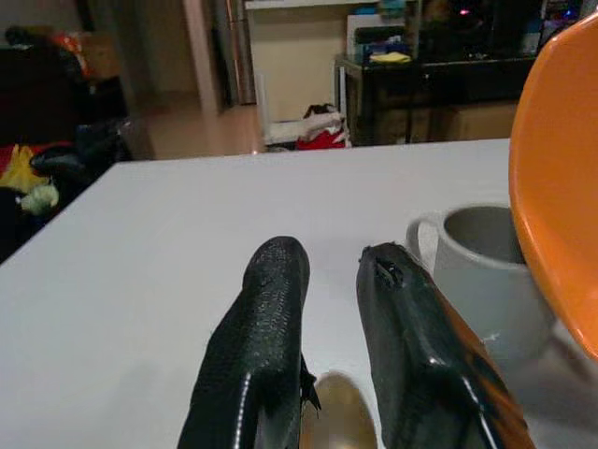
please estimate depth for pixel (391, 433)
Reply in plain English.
In camera coordinates, pixel (391, 433) has a depth of 6.8 cm.
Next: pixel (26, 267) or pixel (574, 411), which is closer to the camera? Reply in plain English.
Of pixel (26, 267) and pixel (574, 411), nearest the camera position is pixel (574, 411).
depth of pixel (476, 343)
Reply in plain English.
From where the picture was taken, pixel (476, 343) is about 6.5 cm away.
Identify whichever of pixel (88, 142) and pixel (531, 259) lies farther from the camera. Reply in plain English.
From the camera's viewpoint, the farther of pixel (88, 142) and pixel (531, 259) is pixel (88, 142).
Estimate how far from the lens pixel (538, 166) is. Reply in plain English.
Seen from the camera, pixel (538, 166) lies at a depth of 20.2 cm.
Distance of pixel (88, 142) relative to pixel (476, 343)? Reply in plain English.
Pixel (88, 142) lies at a distance from pixel (476, 343) of about 137.0 cm.
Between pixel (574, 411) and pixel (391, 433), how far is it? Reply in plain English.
Pixel (391, 433) and pixel (574, 411) are 23.1 cm apart.
